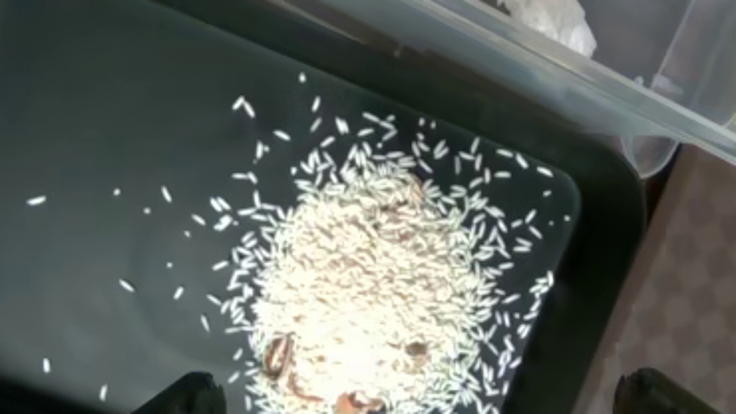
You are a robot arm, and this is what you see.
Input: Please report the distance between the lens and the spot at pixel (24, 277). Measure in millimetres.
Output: 265 millimetres.
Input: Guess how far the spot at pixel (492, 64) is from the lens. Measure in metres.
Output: 0.225 metres.
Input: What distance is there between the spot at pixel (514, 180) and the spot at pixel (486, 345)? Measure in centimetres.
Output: 7.0 centimetres.
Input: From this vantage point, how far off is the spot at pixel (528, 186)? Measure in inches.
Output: 10.5 inches.
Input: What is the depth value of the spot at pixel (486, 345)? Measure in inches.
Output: 10.7 inches.
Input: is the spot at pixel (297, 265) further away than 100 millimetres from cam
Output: Yes.
